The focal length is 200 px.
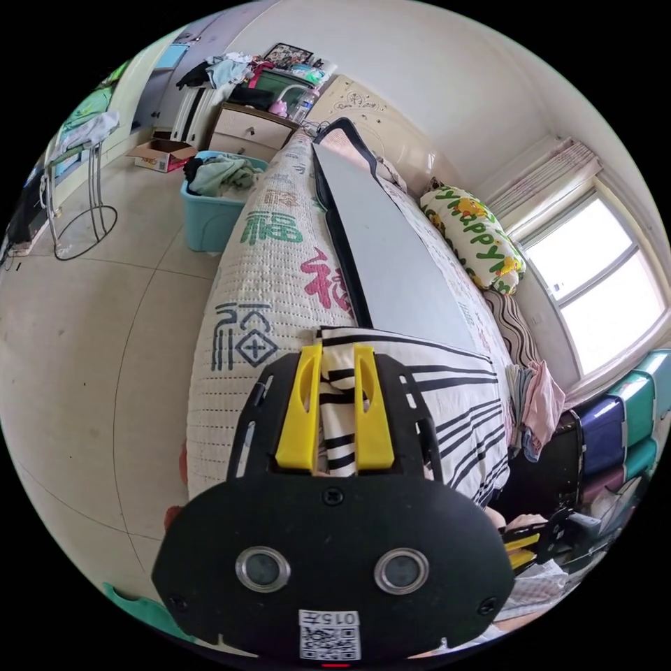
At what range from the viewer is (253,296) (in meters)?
0.201

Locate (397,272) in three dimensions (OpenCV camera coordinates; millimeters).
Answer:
(126, -148, 394)

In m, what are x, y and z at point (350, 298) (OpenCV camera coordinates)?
(0.017, -0.062, 0.274)

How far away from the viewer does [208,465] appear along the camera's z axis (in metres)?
0.123

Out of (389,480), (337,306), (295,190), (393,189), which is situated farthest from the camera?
(393,189)

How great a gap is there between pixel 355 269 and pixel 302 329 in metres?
0.156

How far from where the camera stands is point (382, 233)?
1.522 ft

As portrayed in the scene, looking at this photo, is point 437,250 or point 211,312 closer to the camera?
point 211,312

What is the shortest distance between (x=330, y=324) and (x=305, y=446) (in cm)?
18.0

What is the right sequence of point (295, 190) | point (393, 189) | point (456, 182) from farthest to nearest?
1. point (456, 182)
2. point (393, 189)
3. point (295, 190)

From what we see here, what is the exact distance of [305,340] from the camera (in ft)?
0.669

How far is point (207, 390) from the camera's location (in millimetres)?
151

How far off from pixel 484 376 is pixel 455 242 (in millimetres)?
1362

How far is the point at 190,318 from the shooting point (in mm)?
564

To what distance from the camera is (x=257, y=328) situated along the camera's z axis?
185 millimetres

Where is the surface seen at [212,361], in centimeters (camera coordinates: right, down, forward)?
(-12.0, 1.9, 16.3)

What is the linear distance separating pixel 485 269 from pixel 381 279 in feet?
4.532

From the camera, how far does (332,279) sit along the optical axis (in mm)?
275

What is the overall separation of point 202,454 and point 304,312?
0.178 metres

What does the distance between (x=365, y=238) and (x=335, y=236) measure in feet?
0.282

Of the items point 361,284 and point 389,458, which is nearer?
point 389,458

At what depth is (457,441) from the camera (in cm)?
24.9

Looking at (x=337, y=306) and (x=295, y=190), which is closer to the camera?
(x=337, y=306)
